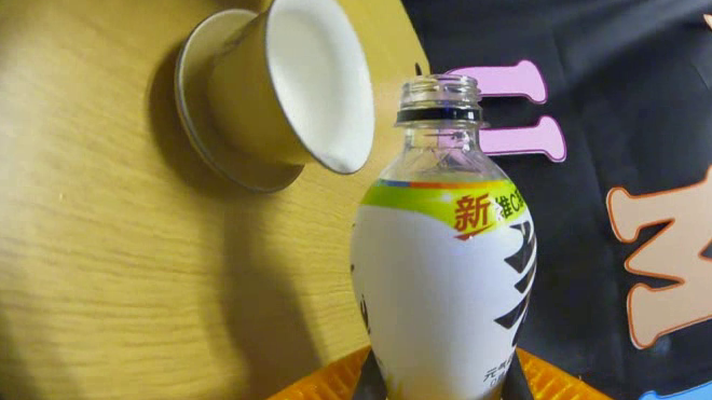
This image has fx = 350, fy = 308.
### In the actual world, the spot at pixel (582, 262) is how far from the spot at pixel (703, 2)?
103.6 centimeters

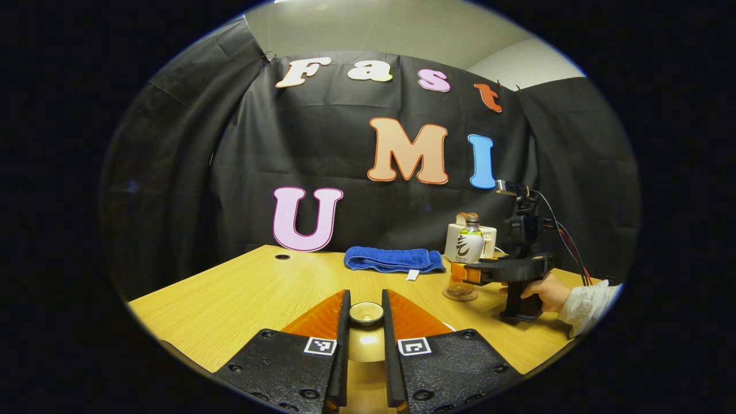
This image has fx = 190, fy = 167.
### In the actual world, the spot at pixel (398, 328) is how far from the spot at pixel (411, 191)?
68.9 centimeters

